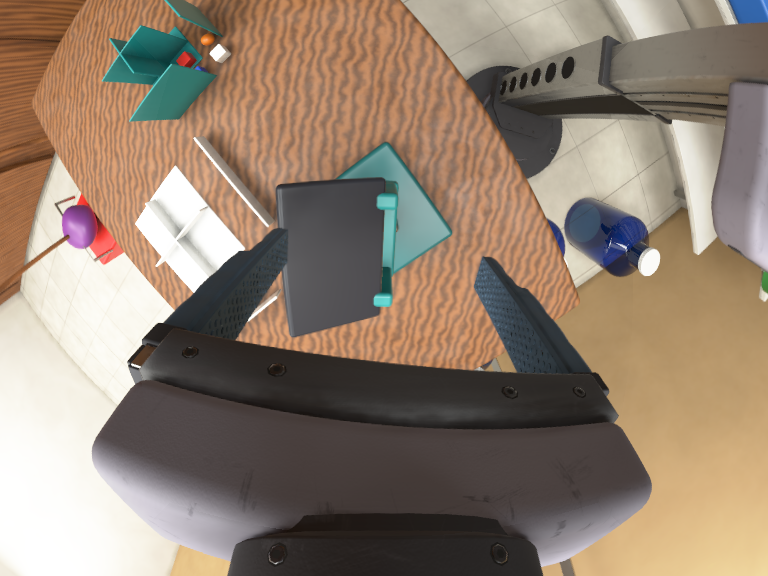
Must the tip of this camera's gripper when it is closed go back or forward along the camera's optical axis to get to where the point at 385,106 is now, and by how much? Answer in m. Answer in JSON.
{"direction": "forward", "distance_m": 0.202}

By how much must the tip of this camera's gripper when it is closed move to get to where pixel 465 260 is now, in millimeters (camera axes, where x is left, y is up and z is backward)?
(-137, 27, -314)

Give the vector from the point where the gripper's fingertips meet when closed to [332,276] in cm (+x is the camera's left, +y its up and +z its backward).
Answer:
(5.2, -0.8, -10.8)

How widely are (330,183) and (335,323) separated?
0.150 m

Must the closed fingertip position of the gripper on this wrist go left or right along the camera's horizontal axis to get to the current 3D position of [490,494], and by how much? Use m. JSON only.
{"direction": "right", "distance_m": 0.019}

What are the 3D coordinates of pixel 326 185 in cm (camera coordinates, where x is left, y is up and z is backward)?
(5.2, 9.2, -27.2)

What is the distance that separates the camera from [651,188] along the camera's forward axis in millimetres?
1179

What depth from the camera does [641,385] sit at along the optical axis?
0.850m

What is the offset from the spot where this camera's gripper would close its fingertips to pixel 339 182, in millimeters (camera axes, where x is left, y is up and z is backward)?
(41, 77, -70)

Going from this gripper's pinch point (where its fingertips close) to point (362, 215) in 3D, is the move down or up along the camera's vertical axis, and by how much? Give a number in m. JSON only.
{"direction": "up", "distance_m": 0.051}

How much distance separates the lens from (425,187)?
46.6 cm

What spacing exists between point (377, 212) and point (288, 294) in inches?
4.69

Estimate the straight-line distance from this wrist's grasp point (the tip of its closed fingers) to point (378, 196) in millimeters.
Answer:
119

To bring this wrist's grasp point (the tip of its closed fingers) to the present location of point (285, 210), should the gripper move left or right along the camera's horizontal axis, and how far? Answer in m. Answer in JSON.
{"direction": "left", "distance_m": 0.086}

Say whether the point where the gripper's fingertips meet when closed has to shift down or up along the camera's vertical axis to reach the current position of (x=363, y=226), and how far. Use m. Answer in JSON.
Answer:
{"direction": "up", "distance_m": 0.041}

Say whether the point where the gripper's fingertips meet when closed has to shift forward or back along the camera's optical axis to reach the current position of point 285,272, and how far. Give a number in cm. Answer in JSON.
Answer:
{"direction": "forward", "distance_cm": 8.0}

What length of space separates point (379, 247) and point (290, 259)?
0.311 feet

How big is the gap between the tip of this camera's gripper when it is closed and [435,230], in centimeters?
29.5

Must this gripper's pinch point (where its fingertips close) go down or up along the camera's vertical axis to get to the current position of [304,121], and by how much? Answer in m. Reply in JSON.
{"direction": "up", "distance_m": 0.228}

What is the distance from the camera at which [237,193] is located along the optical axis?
0.466 m
